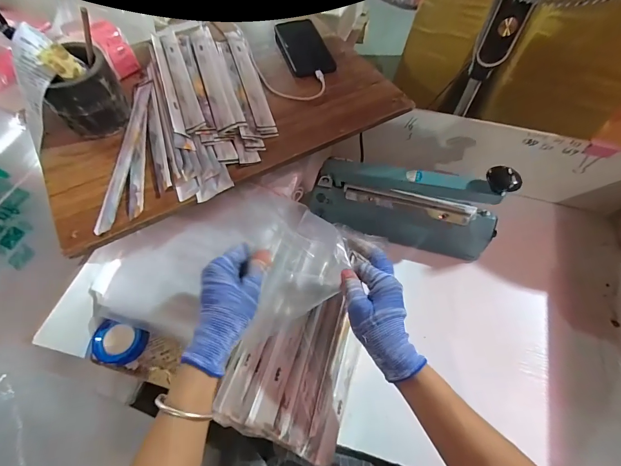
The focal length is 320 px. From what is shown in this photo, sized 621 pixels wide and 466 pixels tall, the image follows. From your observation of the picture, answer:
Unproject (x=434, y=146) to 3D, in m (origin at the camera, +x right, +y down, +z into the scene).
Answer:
(0.233, -0.162, 0.595)

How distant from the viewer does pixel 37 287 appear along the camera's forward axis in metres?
0.655

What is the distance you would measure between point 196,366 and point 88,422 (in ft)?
0.711

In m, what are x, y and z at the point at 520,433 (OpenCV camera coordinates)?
(0.283, 0.270, 0.427)

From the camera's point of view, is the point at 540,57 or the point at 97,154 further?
the point at 540,57

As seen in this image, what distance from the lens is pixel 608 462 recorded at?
425 mm

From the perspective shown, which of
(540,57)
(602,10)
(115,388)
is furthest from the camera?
(540,57)

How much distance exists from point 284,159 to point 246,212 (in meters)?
0.105

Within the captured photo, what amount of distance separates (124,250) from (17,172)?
563 millimetres

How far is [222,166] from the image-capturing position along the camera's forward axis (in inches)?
17.34

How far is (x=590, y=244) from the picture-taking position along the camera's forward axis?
1.927 ft

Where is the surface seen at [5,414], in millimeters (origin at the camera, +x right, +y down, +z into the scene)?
(-281, 167, 291)

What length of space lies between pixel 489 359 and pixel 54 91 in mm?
719

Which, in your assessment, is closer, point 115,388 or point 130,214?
point 130,214

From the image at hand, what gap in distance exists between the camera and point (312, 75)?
559 mm

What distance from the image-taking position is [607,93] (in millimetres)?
1007

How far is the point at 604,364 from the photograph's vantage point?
0.469 m

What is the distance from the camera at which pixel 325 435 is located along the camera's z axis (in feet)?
1.282

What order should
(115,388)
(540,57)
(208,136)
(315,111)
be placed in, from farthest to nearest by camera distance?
(540,57) → (115,388) → (315,111) → (208,136)

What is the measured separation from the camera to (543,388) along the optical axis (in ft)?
1.484

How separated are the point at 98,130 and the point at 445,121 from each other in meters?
0.562

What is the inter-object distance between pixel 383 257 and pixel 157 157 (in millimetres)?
340

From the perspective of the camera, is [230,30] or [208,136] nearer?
[208,136]
